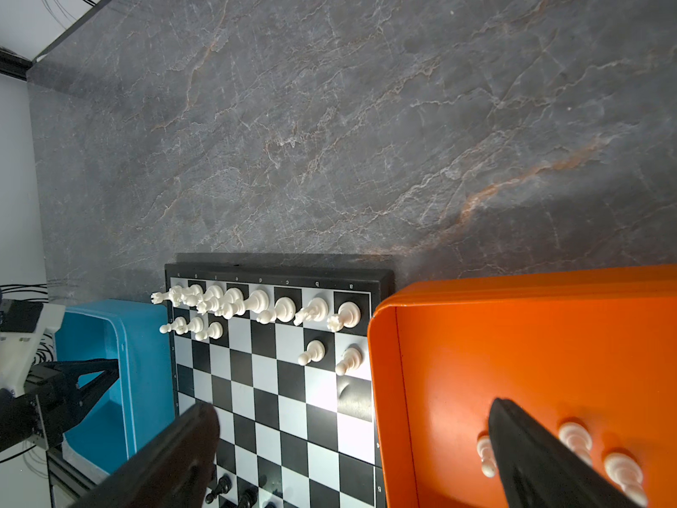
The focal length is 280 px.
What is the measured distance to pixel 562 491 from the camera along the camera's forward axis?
6.0cm

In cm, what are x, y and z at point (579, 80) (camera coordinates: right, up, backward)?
(13.8, 9.3, -15.5)

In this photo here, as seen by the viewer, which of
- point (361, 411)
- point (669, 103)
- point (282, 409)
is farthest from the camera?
point (282, 409)

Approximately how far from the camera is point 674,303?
5.47 inches

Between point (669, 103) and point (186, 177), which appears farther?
point (186, 177)

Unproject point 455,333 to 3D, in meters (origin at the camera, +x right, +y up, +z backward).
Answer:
(0.082, -0.052, -0.195)

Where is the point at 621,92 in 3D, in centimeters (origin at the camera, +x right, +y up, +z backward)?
(15.4, 8.3, -14.7)

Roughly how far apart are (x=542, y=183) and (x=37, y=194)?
0.82m

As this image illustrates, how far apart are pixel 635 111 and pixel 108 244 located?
0.59m

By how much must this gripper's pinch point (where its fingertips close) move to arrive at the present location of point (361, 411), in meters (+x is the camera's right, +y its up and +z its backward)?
(0.015, -0.065, -0.128)

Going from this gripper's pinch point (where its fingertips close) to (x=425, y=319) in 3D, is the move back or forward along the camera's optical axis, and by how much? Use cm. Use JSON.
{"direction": "forward", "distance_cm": 11.0}

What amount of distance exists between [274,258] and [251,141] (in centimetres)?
11.1

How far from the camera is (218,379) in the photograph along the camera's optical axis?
12.16 inches

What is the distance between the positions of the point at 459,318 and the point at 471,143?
112 millimetres

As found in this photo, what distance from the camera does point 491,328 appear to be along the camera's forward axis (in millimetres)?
183

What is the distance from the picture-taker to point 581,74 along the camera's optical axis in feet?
0.51

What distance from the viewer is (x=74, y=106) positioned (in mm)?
472

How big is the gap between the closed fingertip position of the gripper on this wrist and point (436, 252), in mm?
137

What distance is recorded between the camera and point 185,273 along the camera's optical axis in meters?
0.33

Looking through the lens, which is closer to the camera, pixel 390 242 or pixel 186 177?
pixel 390 242

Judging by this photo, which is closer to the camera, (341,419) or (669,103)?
(669,103)

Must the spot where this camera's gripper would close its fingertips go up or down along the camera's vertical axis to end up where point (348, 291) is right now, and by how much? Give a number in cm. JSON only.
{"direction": "up", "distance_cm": 2.2}

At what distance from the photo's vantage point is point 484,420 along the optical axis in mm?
189

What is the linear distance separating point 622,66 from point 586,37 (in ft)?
0.08

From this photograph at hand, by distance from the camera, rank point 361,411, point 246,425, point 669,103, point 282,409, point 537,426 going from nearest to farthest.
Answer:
point 537,426 → point 669,103 → point 361,411 → point 282,409 → point 246,425

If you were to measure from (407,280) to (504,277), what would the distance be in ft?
0.22

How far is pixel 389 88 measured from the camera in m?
0.21
